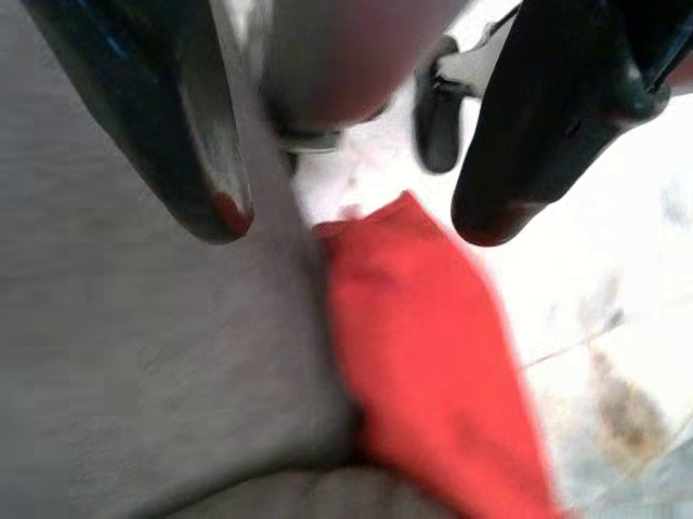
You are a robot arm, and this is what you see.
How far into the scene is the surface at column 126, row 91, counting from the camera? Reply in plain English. The depth is 5.5 centimeters.
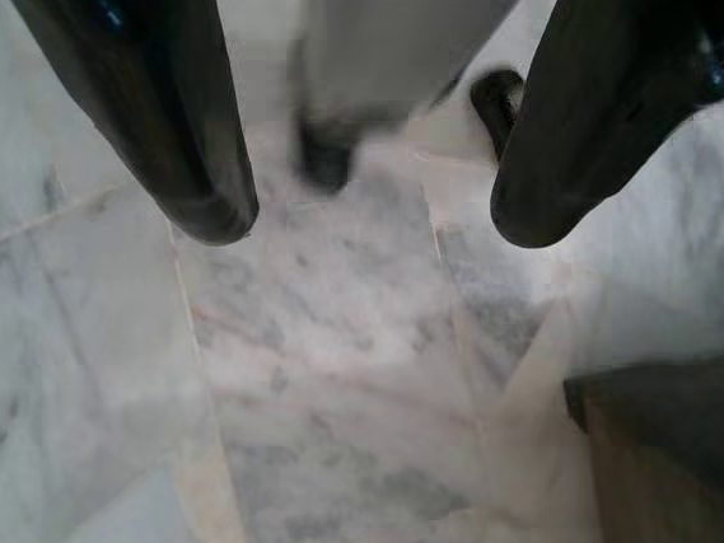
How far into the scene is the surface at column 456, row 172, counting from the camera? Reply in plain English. The depth is 64.2 centimeters.
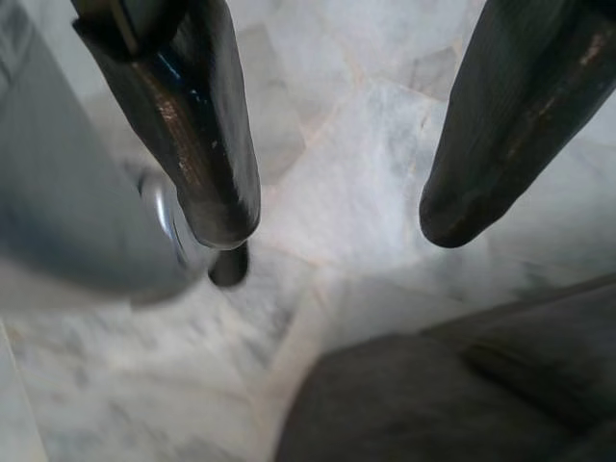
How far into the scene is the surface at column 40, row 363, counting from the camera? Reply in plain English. The depth is 58.3 centimeters.
